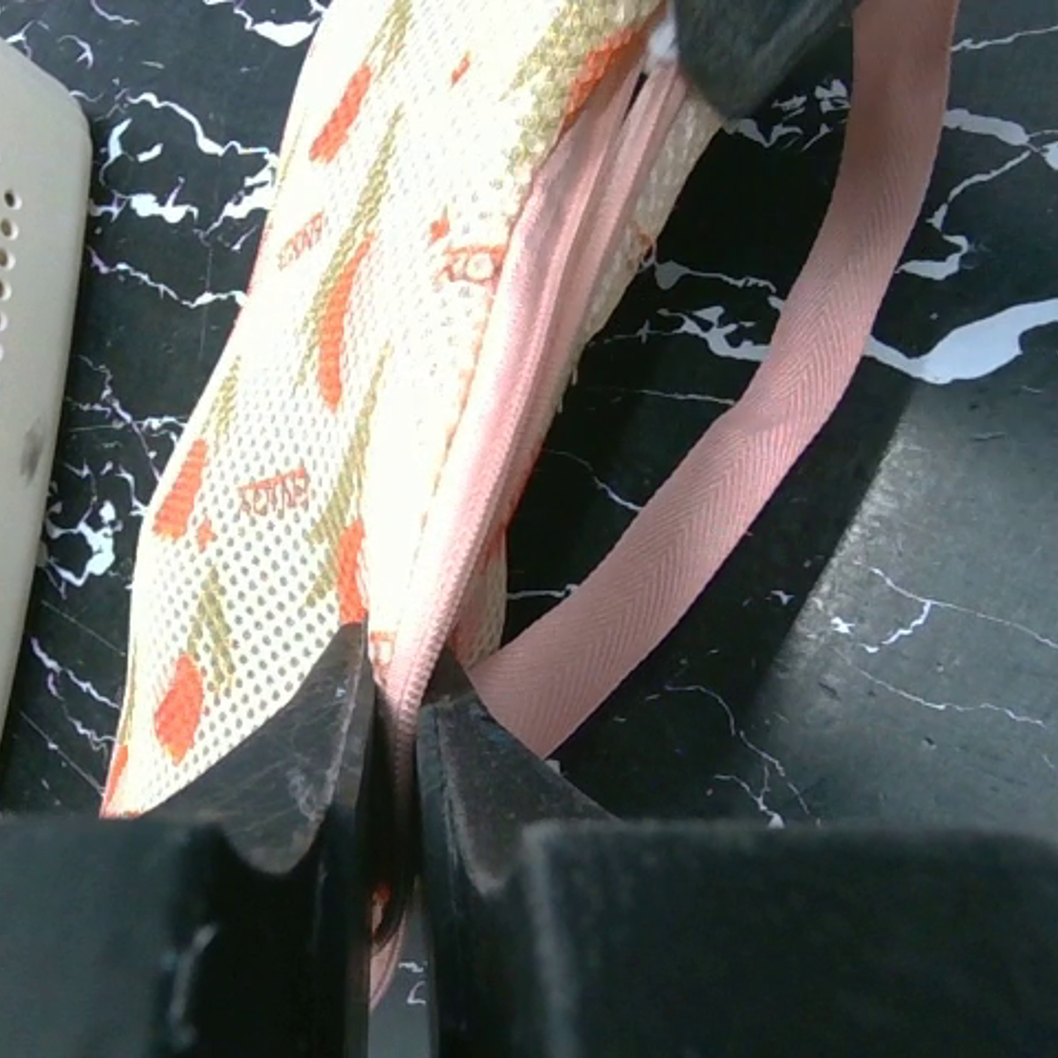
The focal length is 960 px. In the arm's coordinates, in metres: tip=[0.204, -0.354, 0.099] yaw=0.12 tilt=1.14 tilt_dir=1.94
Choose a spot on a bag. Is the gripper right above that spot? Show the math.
Bag: pixel (501, 126)
Going straight down, the gripper lands at: (532, 675)
Error right in the picture: about 0.029 m (measured in the arm's xy plane; from this camera angle, the point appears left of the landing spot)
Error up in the picture: about 0.071 m
Picture right, in the arm's axes = (cos(yaw), sin(yaw)) = (cos(0.12), sin(0.12)) = (0.993, 0.120)
Picture up, in the arm's axes = (-sin(yaw), cos(yaw)) = (-0.120, 0.993)
Move = error right * picture right + error up * picture up = 0.029 * (0.993, 0.120) + 0.071 * (-0.120, 0.993) = (0.020, 0.074) m
New position = tip + move = (0.204, -0.354) + (0.020, 0.074) = (0.224, -0.280) m
Length of the move = sqrt(0.020^2 + 0.074^2) = 0.077 m
Lined up (within 0.02 m)? 0.077 >= 0.02, so no
